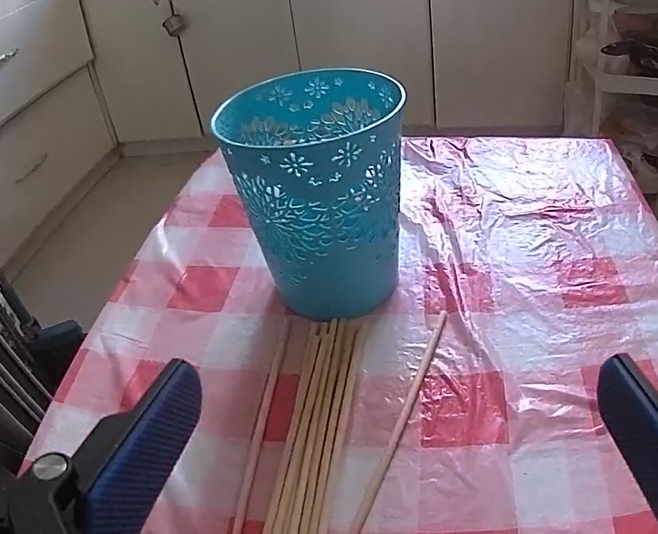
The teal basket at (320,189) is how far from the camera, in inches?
Roughly 11.3 inches.
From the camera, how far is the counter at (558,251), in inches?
Roughly 15.2 inches.
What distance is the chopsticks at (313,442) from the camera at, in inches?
Roughly 11.7 inches.
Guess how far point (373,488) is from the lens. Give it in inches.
Roughly 10.5 inches.
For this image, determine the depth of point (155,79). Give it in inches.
Roughly 55.2 inches.
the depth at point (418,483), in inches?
Roughly 10.4 inches.
